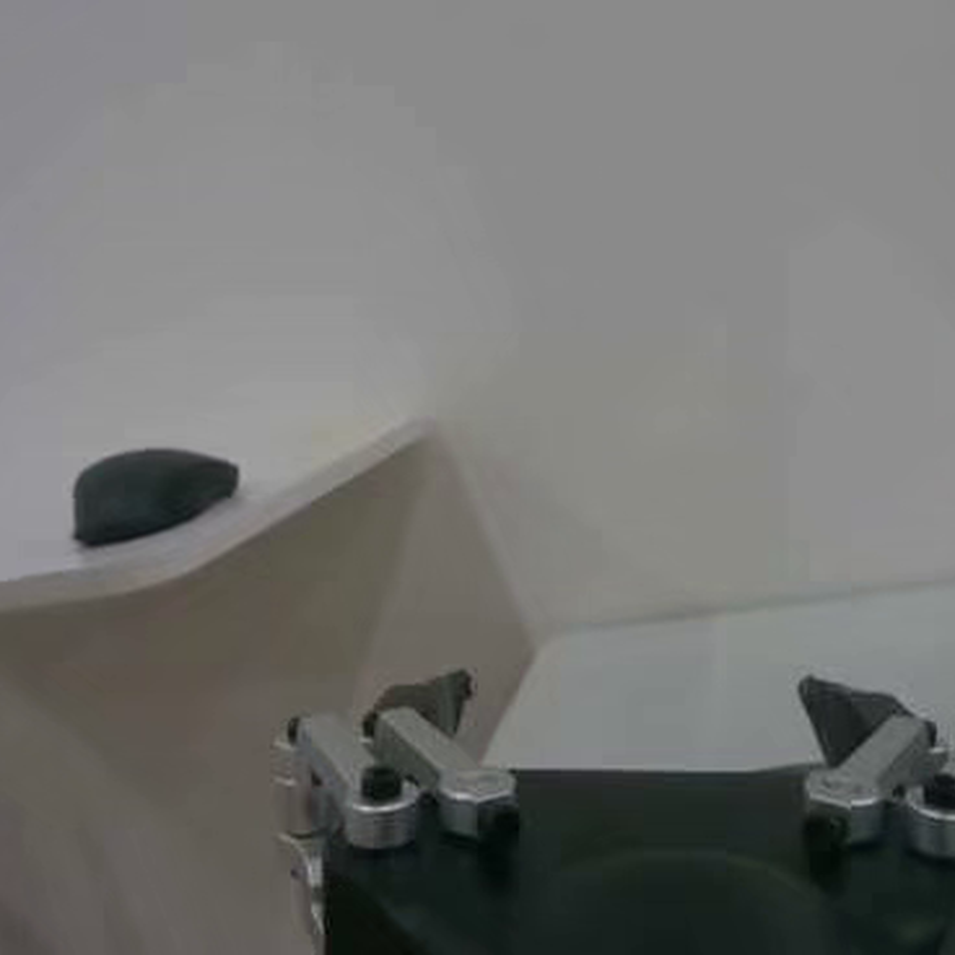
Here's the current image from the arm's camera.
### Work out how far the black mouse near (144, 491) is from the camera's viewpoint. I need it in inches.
17.2

